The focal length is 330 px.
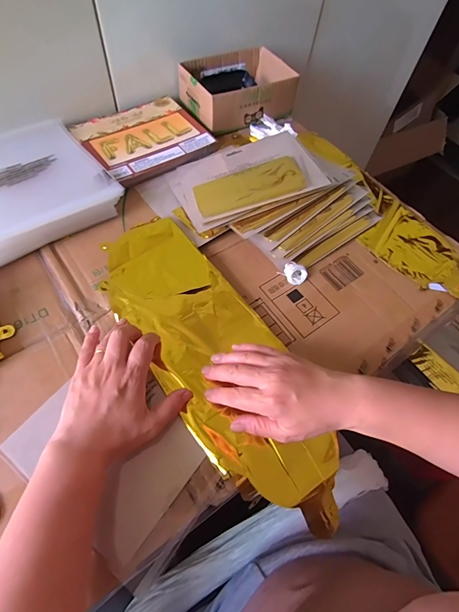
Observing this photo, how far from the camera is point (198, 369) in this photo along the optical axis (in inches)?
15.06

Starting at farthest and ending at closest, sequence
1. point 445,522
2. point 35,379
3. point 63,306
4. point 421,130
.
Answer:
1. point 421,130
2. point 445,522
3. point 63,306
4. point 35,379

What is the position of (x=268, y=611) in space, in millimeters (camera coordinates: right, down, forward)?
(40, 317, 347)

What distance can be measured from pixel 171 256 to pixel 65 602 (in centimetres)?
35.4

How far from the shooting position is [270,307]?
17.08 inches

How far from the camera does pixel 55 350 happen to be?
381mm

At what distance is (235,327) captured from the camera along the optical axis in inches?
16.08

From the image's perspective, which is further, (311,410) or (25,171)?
(25,171)

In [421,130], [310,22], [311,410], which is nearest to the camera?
[311,410]

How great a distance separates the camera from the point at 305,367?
1.103 ft

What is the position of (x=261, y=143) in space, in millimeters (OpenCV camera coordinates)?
(54, -271, 557)

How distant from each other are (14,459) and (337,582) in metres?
0.351

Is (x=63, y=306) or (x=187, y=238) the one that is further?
(x=187, y=238)

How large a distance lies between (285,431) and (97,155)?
0.489 metres

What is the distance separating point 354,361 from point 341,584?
232 millimetres

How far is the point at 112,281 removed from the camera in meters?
0.433

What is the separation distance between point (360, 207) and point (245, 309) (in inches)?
9.92

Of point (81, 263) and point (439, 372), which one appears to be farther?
point (439, 372)

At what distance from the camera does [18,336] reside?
0.389 m

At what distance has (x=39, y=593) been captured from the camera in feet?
0.713

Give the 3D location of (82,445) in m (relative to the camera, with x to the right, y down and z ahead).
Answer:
(-0.126, 0.120, 0.287)

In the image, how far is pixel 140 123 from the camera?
592 millimetres

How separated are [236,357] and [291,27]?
0.772 m
